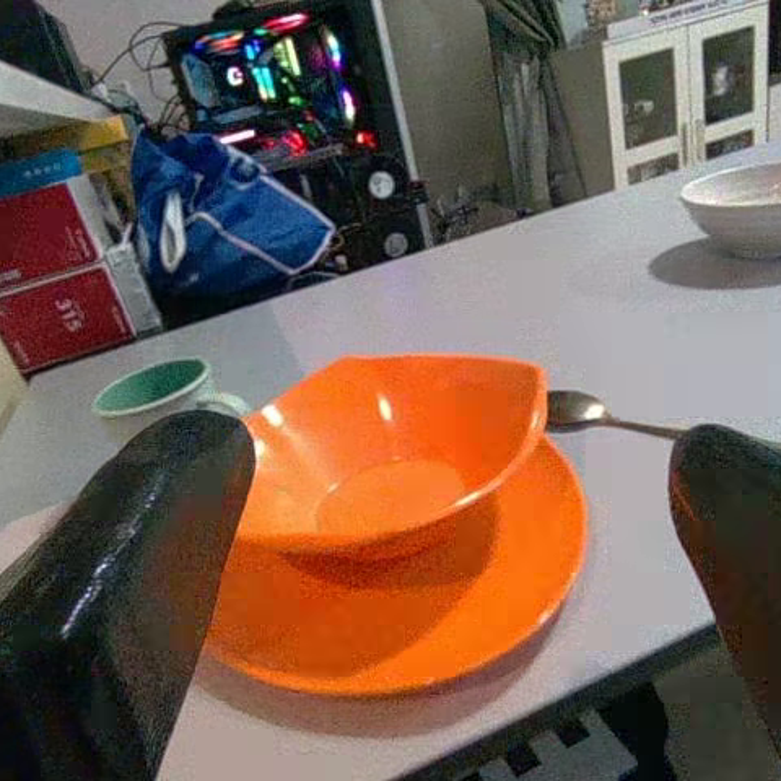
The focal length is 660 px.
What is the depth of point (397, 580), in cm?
32.3
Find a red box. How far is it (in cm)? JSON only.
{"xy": [62, 318], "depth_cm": 82.9}
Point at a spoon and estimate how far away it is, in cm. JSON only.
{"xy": [575, 410], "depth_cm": 43.2}
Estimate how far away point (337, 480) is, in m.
0.398
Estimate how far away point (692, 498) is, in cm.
9.5
